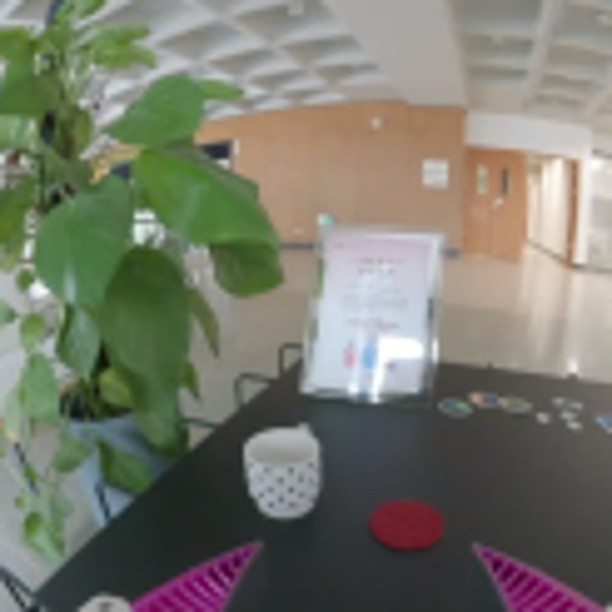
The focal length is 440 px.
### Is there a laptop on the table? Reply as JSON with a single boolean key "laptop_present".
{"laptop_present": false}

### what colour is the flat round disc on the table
dark red

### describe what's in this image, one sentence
A gripper with magenta fingers is over a table holding a spotted cup, a round coaster-like disc, a sign in a clear stand and some small scattered items, with a leafy potted plant to the left and a large indoor hall behind.

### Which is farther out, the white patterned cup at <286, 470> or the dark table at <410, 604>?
The white patterned cup

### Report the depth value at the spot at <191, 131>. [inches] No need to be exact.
24 in

